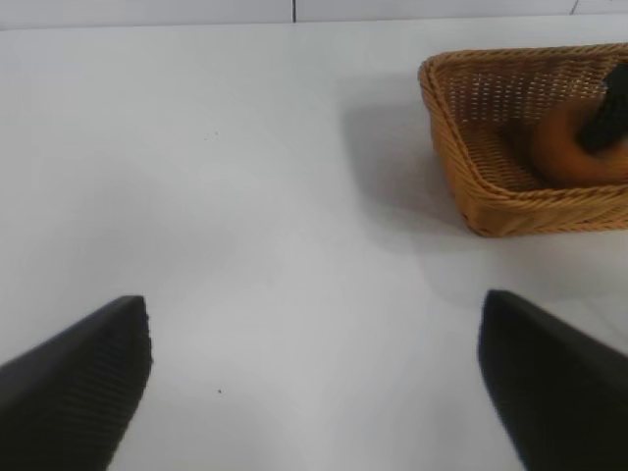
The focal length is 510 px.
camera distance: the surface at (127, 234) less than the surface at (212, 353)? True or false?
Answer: False
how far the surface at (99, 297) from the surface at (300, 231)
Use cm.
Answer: 17.3 cm
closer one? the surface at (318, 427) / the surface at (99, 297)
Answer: The surface at (318, 427)
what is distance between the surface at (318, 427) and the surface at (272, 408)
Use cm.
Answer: 3.4 cm
